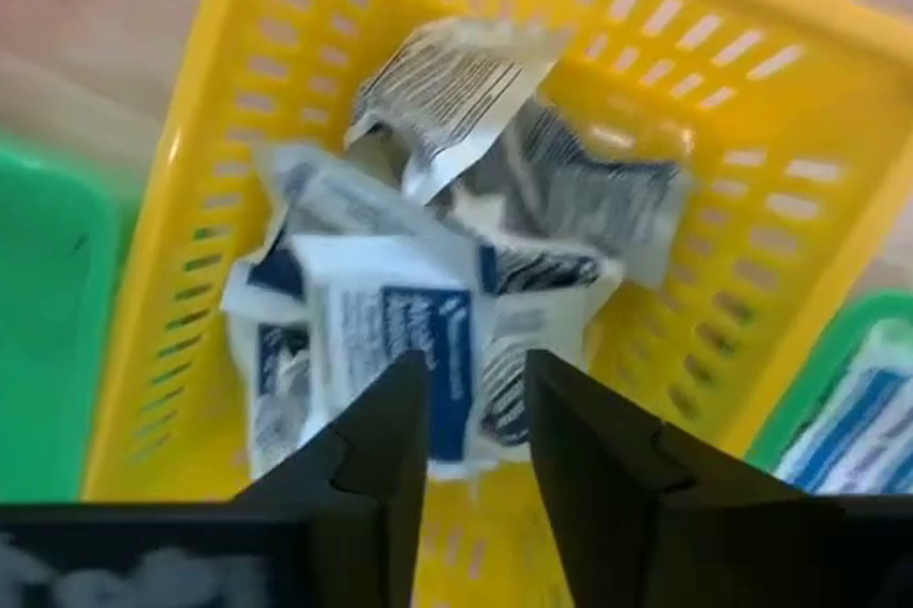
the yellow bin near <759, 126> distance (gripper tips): 78 millimetres.
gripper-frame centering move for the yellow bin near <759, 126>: 58 millimetres to the right, 44 millimetres up.
